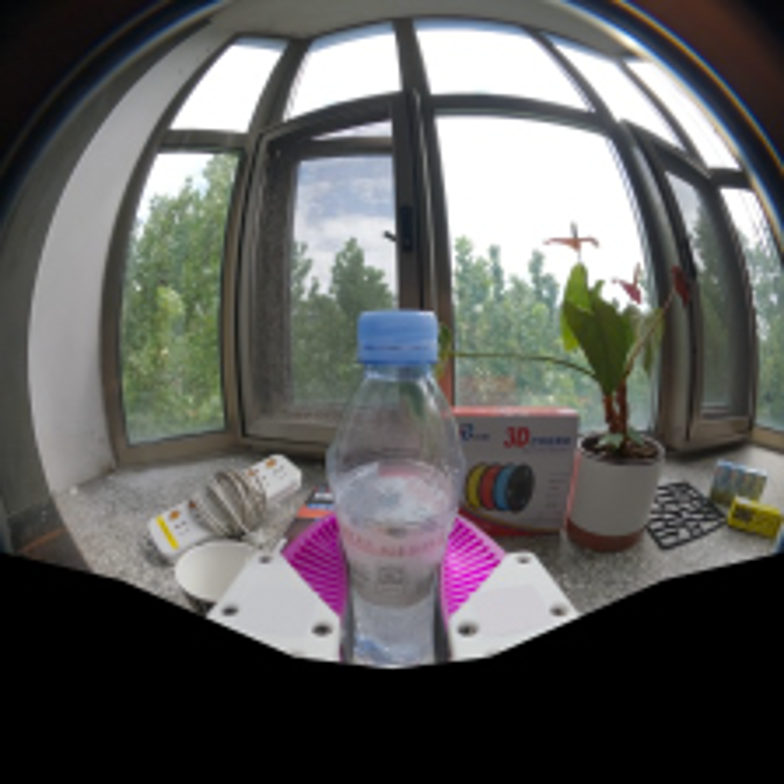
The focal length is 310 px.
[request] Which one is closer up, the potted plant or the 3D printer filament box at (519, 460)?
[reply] potted plant
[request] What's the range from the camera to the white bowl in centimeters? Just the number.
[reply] 20.8
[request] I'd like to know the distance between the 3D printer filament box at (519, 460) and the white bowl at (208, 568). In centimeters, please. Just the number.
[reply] 42.6
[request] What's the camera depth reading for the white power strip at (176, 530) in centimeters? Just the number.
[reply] 34.6
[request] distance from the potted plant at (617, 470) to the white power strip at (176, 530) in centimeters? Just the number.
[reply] 65.9
